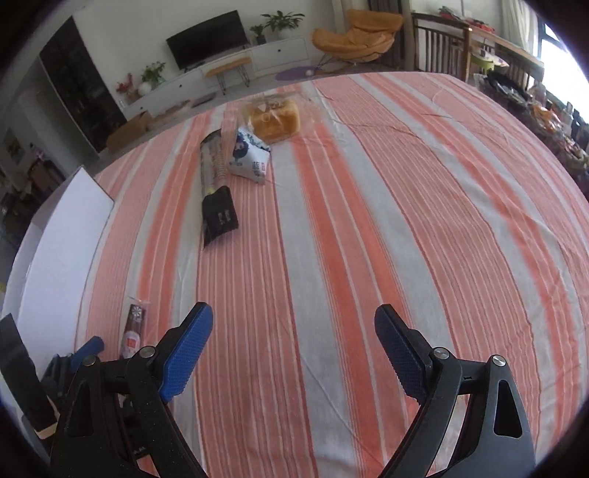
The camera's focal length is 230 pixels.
The distance from the camera to point [318, 367] is thirteen centimetres.
The distance from the camera to point [268, 337] is fifteen centimetres.
The distance from the camera to point [169, 106] is two hundred eleven centimetres.
